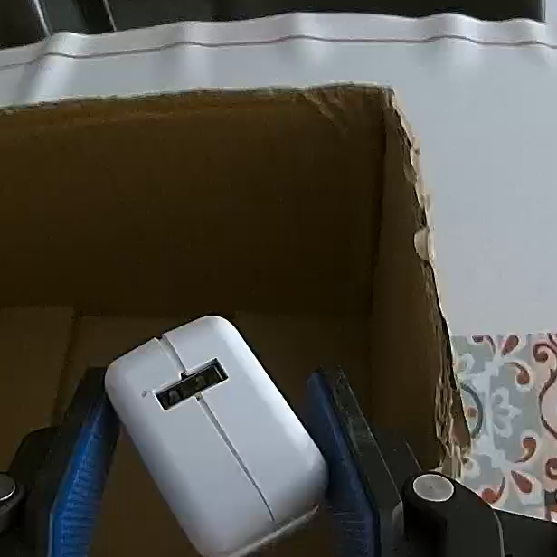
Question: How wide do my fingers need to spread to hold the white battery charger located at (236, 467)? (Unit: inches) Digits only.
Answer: 1.1

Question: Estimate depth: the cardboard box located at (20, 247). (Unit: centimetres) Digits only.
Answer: 25.4

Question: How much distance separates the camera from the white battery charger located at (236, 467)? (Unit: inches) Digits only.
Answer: 3.5

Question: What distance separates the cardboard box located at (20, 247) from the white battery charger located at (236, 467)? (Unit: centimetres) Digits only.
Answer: 19.3

